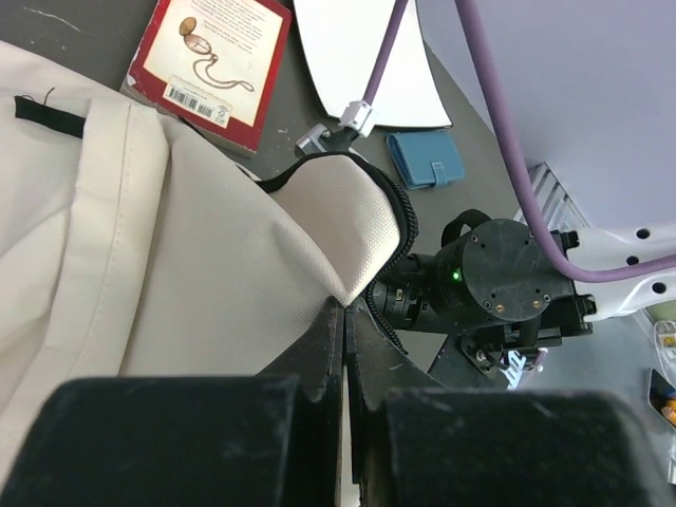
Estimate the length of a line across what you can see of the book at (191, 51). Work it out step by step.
Physical span ≈ 12.9 cm
Opposite edges: (144, 33), (274, 83)
Span in the image = sqrt((274 - 144)^2 + (83 - 33)^2) = 139 px
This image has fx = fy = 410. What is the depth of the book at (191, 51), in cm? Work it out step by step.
Distance = focal length * physical span / span in the image = 410 * 12.9 / 139 = 38.1 cm
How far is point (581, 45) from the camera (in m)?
0.568
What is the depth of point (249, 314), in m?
0.162
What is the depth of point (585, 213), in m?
0.760
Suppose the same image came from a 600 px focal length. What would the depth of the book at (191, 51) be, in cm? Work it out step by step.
Distance = focal length * physical span / span in the image = 600 * 12.9 / 139 = 55.7 cm
